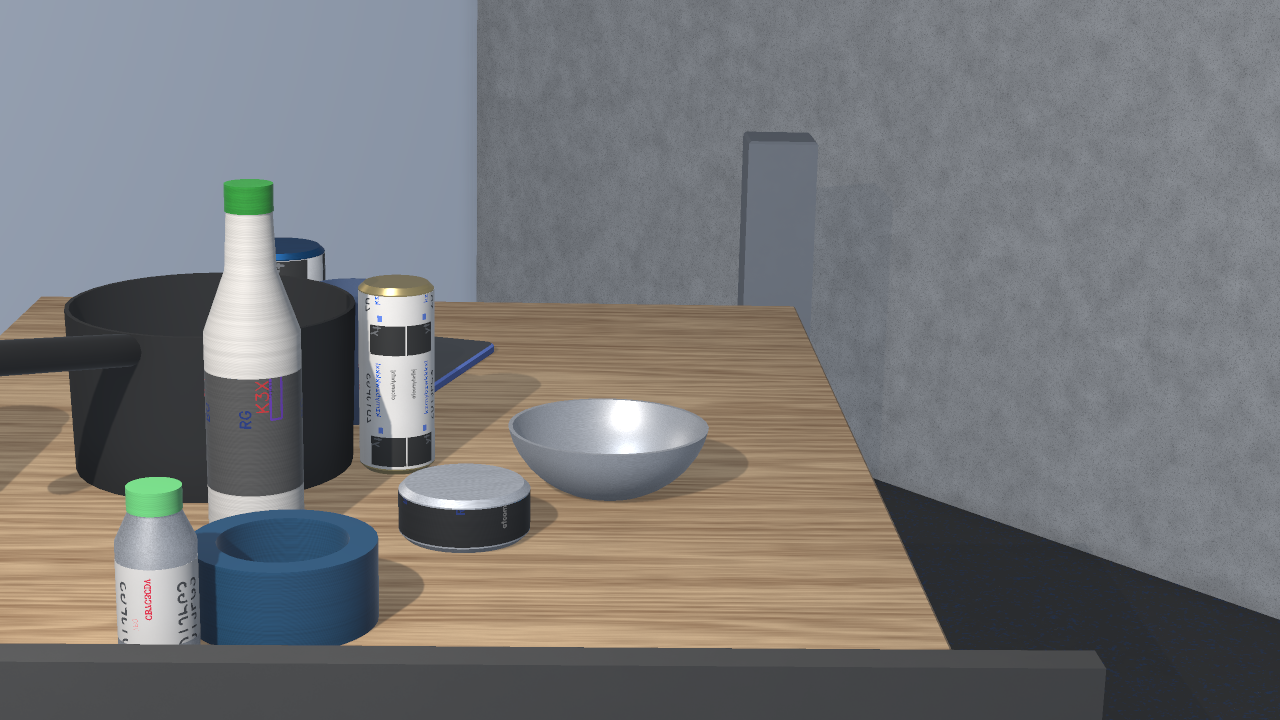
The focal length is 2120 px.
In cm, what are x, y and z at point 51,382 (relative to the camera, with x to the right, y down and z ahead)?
(-47.3, 1.8, 170.6)

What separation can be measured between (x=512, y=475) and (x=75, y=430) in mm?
320

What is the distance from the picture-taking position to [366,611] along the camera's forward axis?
1204 mm

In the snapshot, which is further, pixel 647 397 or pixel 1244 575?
pixel 1244 575

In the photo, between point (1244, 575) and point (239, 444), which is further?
point (1244, 575)

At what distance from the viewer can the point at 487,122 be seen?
5436 millimetres

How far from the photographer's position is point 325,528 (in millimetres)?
1248

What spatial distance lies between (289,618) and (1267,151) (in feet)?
9.326

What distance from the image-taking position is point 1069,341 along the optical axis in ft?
13.325

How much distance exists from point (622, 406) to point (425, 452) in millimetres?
146

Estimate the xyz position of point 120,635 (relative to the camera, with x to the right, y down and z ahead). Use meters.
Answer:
(-0.282, 0.149, 1.151)

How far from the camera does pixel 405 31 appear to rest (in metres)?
5.275

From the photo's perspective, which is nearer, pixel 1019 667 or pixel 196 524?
pixel 1019 667

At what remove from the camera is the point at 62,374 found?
1.730 meters

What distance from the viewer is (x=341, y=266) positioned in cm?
530.0

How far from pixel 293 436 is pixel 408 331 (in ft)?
0.552

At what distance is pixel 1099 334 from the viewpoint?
13.133 ft
